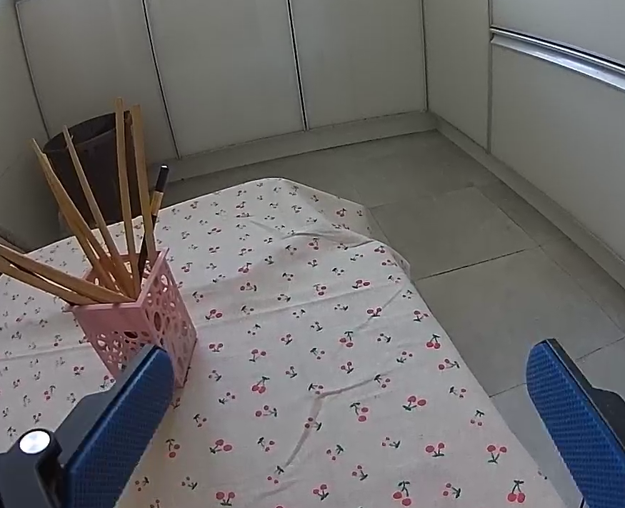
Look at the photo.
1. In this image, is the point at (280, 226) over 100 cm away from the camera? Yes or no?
no
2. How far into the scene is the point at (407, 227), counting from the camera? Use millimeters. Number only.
981
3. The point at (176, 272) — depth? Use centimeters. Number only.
49.6
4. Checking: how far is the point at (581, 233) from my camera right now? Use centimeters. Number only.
78.9
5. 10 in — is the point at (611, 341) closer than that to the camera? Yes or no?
no
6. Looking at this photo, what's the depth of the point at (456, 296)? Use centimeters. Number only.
78.0
